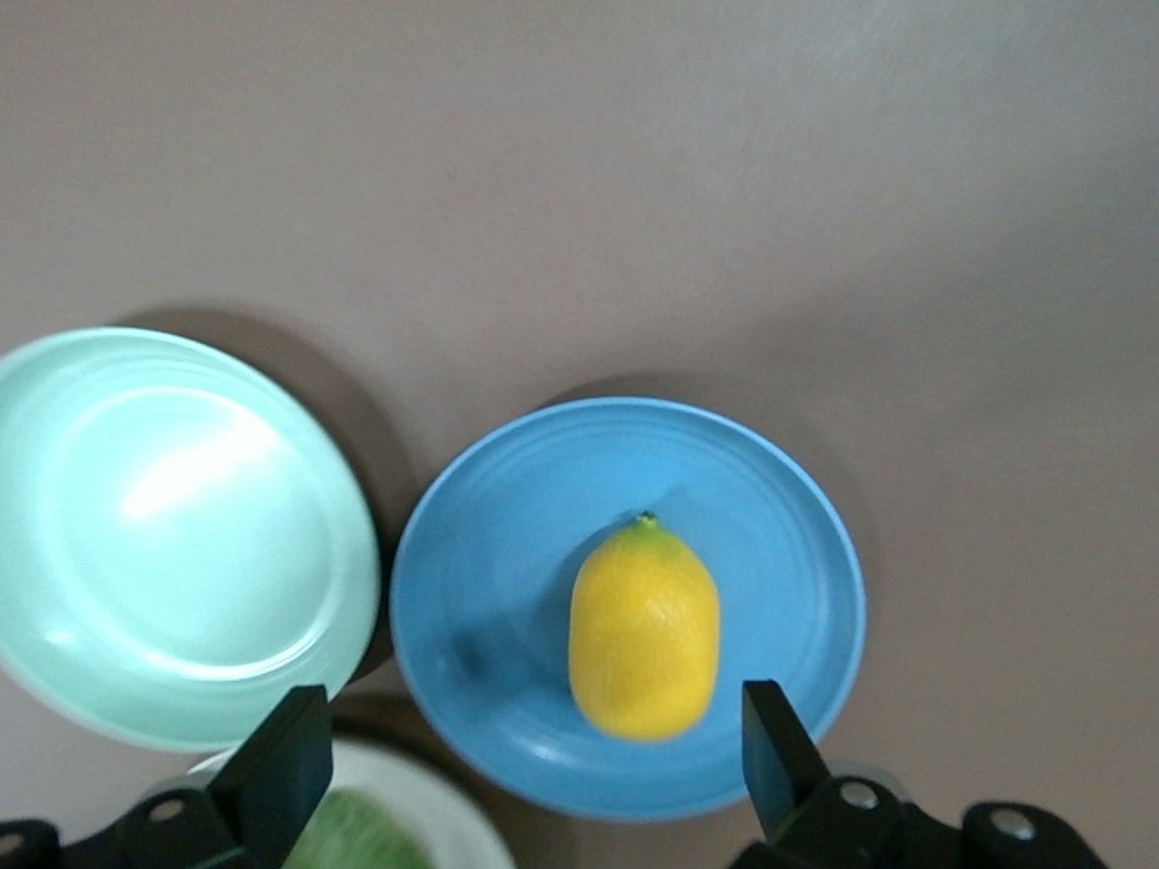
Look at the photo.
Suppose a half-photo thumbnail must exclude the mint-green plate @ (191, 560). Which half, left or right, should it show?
right
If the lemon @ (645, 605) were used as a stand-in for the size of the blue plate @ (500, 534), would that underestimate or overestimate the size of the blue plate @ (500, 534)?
underestimate
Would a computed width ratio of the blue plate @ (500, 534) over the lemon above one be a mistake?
no
